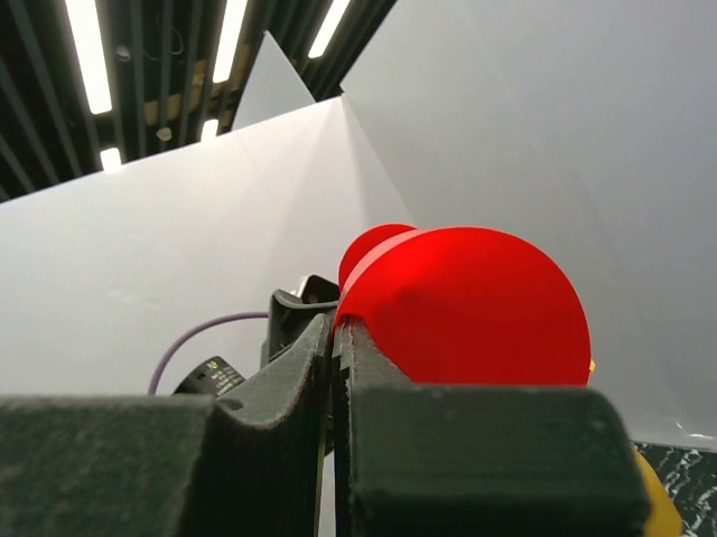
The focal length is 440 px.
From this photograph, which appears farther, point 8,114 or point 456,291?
point 8,114

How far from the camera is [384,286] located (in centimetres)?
14.9

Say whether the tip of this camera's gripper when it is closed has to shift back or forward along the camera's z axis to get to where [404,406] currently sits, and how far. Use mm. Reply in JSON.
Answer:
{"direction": "back", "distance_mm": 116}

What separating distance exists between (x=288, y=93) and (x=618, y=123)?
821mm

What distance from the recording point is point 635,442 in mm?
812

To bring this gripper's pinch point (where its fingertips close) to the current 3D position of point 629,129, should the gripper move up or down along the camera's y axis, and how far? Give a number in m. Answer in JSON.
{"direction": "up", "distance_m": 0.228}

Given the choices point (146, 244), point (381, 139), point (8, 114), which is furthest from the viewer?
point (8, 114)

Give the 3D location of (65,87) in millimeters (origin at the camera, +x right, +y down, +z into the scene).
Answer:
(-1463, -922, 2169)

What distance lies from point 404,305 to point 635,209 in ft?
2.23

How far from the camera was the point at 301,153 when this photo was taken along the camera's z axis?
100.1 cm

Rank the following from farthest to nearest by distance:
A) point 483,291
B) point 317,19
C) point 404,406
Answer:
point 317,19 > point 483,291 > point 404,406

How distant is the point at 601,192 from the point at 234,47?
236.5 cm

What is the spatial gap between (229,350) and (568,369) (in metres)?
0.79

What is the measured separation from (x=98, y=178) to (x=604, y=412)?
0.96m

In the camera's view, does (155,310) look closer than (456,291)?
No

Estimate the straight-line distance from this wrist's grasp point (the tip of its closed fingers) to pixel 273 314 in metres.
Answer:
0.17

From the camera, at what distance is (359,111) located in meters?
1.09

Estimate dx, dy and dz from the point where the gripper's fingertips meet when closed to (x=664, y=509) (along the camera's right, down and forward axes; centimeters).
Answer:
(28.5, 19.8, 24.6)

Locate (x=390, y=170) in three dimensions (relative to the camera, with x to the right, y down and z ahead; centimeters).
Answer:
(7.7, -25.3, 109.3)

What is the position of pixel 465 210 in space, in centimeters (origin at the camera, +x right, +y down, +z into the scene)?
(23.1, -13.5, 96.0)

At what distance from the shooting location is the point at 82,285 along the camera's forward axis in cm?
77.9

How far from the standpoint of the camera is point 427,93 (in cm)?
90.8

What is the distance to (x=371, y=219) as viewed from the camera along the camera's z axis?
1039mm

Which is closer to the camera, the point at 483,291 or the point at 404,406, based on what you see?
the point at 404,406

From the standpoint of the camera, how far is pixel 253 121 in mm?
1326

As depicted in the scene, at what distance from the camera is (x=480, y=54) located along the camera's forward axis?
2.569 ft

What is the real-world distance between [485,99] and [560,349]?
0.77m
